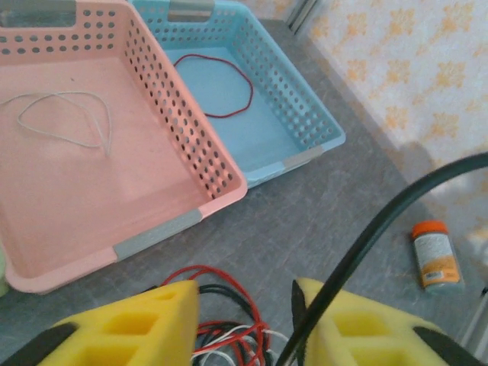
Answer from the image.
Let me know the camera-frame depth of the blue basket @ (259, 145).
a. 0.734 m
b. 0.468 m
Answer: b
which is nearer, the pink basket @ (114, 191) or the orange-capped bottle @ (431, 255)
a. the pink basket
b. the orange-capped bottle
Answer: a
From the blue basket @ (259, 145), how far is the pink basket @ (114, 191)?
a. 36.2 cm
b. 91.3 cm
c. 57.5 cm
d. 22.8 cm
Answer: d
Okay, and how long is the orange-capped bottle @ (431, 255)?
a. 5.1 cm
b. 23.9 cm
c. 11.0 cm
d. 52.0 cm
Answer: c
